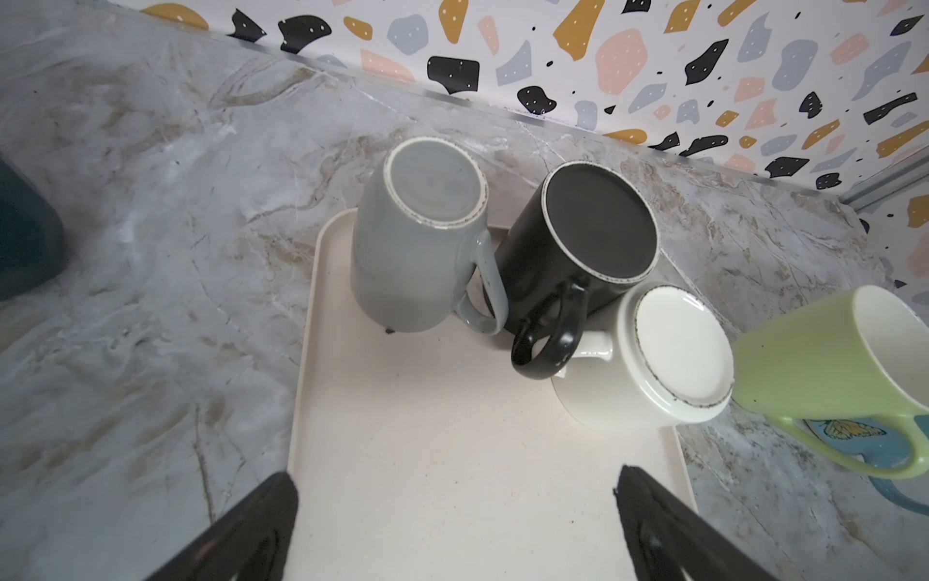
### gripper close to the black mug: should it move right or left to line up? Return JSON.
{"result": "right"}

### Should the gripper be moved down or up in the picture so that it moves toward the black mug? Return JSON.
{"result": "up"}

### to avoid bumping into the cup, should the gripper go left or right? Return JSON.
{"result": "left"}

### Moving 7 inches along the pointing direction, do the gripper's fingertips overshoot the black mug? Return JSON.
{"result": true}

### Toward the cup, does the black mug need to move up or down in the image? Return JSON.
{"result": "down"}

